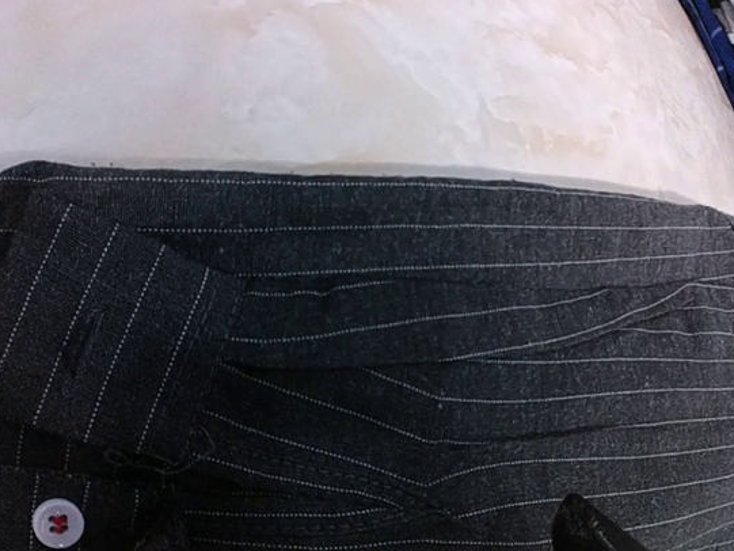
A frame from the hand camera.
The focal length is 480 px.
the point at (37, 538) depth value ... 7.7 cm.
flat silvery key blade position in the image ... No flat silvery key blade in view.
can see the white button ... Yes.
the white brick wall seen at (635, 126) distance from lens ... Not in this picture.
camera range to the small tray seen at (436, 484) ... Not in frame.
